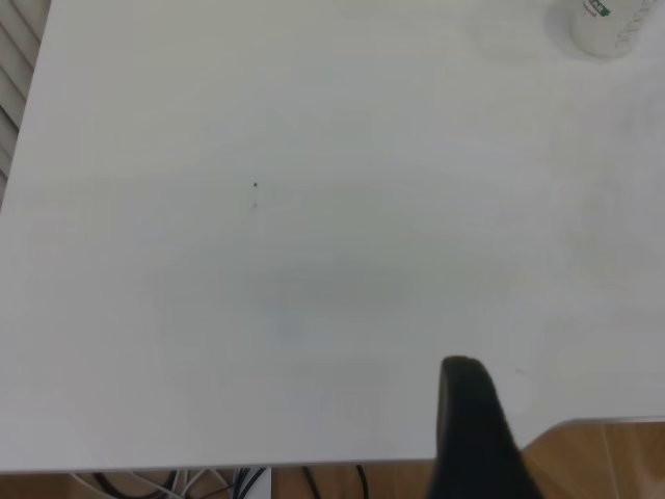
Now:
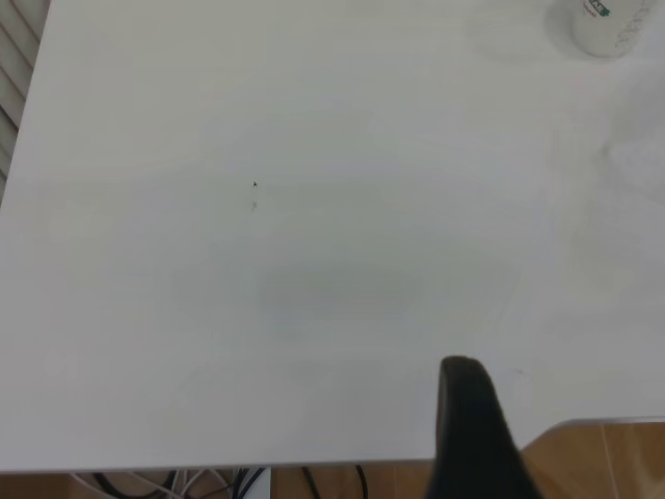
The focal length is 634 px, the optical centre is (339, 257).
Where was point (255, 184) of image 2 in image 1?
[255, 184]
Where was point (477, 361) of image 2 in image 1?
[478, 361]
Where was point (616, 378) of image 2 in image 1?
[617, 378]
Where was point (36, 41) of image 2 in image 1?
[37, 41]
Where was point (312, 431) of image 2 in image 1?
[312, 432]
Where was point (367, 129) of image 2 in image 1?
[367, 129]
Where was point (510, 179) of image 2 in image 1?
[510, 179]
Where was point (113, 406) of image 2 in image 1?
[113, 407]
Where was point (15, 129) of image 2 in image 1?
[15, 130]
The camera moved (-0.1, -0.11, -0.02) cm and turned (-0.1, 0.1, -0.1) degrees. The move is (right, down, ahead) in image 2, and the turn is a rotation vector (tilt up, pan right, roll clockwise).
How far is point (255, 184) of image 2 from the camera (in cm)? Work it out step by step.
Same point in image 1: (255, 184)
Lens distortion: small
Corrected for the turn = (255, 184) rotated by (0.1, -0.1, 0.1) degrees = (254, 183)
Disparity in x = 254 − 255 = -1 px, too small to triangulate
Depth ≈ 55.5 cm
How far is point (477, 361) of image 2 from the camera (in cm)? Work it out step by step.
Same point in image 1: (478, 361)
Lens distortion: small
Corrected for the turn = (478, 361) rotated by (0.1, -0.1, 0.1) degrees = (477, 360)
Disparity in y = 360 − 361 = -1 px, too small to triangulate
Depth ≈ 48.4 cm
